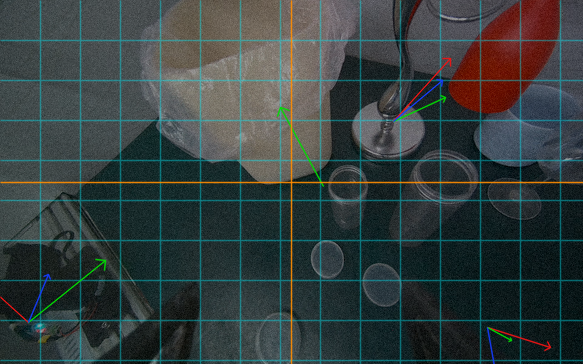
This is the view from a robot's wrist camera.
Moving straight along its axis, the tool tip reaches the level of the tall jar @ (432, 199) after 11.8 cm.
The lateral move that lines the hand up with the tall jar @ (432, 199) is 13.7 cm to the right.
